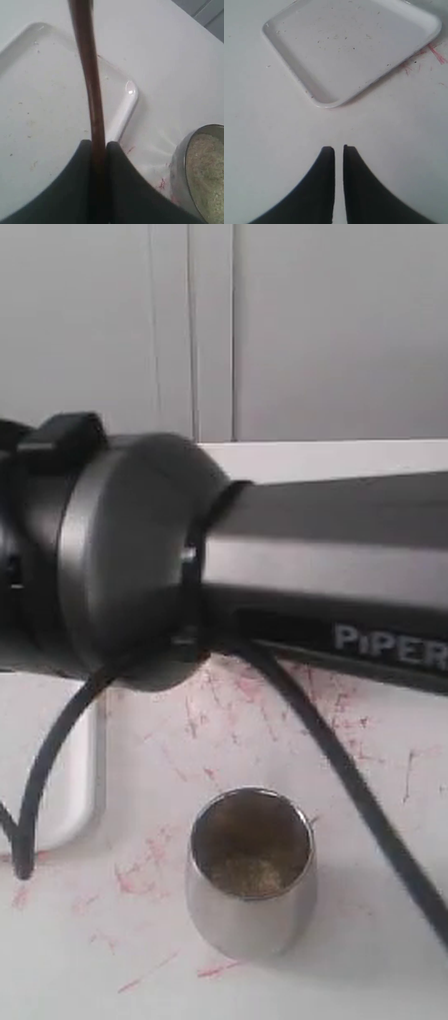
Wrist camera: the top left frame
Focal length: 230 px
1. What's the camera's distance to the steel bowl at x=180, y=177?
29 cm.
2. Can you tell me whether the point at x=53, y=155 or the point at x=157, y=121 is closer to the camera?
The point at x=53, y=155.
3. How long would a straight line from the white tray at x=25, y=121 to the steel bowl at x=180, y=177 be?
21 cm.
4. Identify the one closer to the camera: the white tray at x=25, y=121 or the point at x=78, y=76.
The white tray at x=25, y=121.
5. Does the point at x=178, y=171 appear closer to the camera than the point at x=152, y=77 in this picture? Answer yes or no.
Yes.
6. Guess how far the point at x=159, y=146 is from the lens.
35 cm.
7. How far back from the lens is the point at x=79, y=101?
33 cm.
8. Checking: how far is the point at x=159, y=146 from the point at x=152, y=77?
12 cm.
